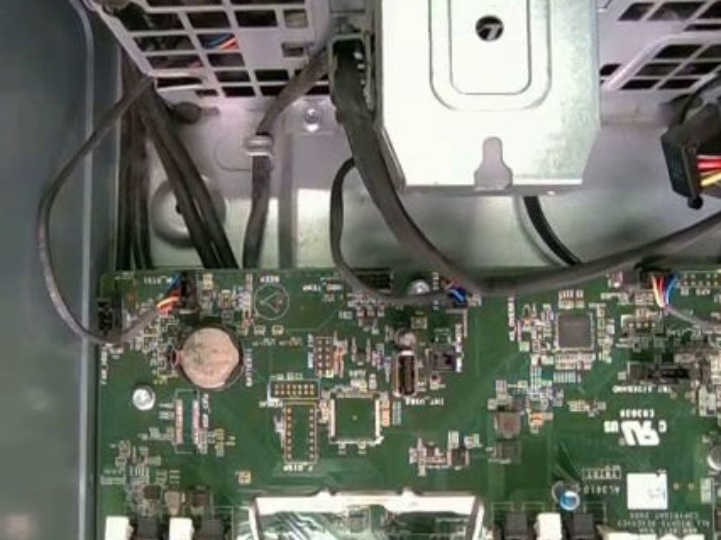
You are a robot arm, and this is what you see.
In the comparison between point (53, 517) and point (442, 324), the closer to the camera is point (53, 517).
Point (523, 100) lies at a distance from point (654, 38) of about 76 mm.
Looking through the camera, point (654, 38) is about 202 mm away.
